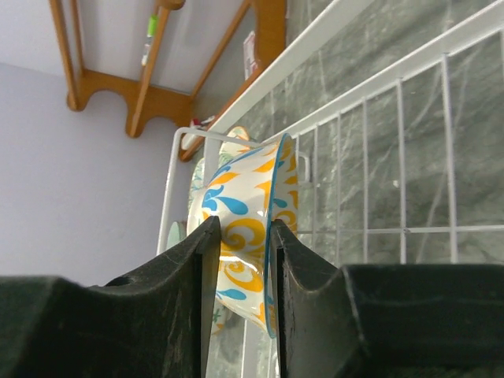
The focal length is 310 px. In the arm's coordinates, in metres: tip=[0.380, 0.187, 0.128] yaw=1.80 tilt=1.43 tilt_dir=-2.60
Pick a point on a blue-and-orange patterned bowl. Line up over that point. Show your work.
Blue-and-orange patterned bowl: at (250, 192)
Where the gripper would land: (251, 221)
Error right in the image ≈ 0.009 m
Error up in the image ≈ 0.012 m
Image right, in the arm's axes = (cos(yaw), sin(yaw)) = (cos(1.80), sin(1.80)) = (-0.227, 0.974)
Image up, in the arm's axes = (-sin(yaw), cos(yaw)) = (-0.974, -0.227)
Move = error right × image right + error up × image up = 0.009 × (-0.227, 0.974) + 0.012 × (-0.974, -0.227) = (-0.014, 0.006) m
Goal = tip + move = (0.380, 0.187) + (-0.014, 0.006) = (0.366, 0.193) m
Length of the move = √((-0.014)² + 0.006²) = 0.015 m
Lined up already (within 0.02 m)? 0.015 < 0.02, so yes
